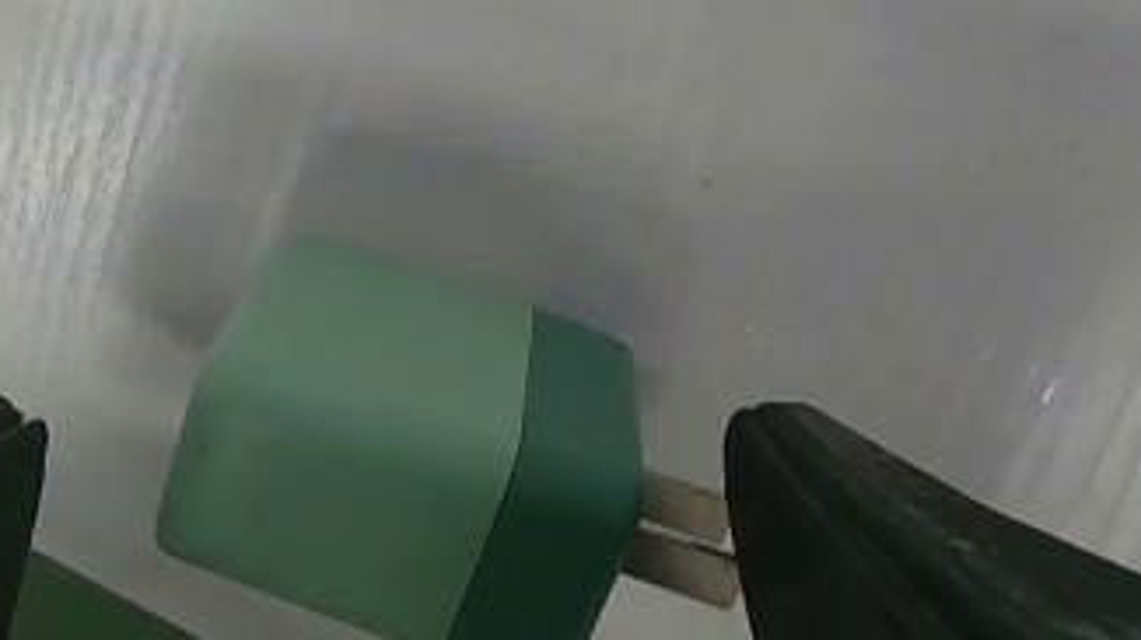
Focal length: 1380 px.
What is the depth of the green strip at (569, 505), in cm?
13.9
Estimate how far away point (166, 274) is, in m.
0.17
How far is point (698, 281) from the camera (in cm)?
16.5
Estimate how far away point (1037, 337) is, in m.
0.16
